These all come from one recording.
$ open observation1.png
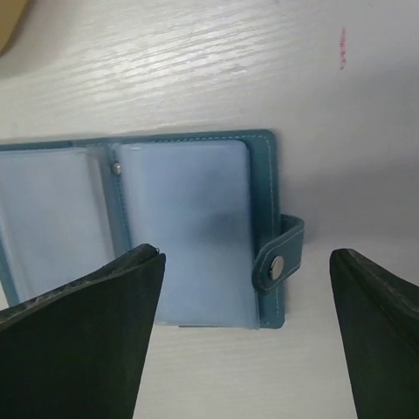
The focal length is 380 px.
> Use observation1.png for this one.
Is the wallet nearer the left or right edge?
left
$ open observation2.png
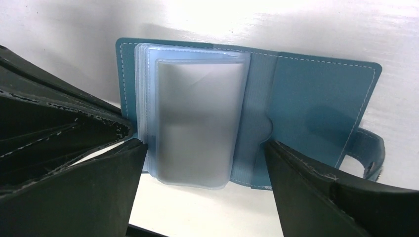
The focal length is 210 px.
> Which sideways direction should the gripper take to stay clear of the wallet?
left
